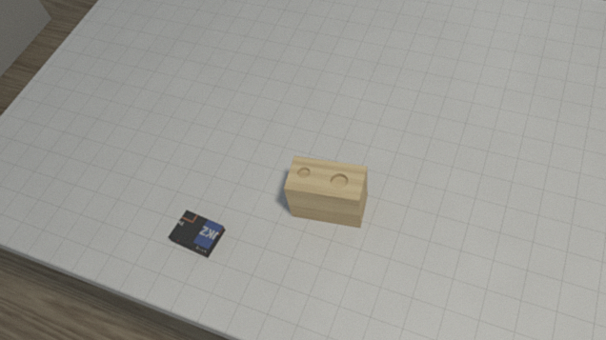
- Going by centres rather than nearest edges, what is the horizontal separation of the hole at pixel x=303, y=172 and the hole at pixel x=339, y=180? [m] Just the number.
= 0.040
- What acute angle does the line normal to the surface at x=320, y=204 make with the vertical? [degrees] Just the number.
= 90
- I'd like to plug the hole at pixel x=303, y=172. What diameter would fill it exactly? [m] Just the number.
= 0.014
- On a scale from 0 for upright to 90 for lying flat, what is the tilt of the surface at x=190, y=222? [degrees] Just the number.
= 90
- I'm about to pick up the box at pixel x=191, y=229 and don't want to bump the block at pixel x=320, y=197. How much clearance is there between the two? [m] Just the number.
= 0.079
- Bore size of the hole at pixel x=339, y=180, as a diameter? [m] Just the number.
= 0.019
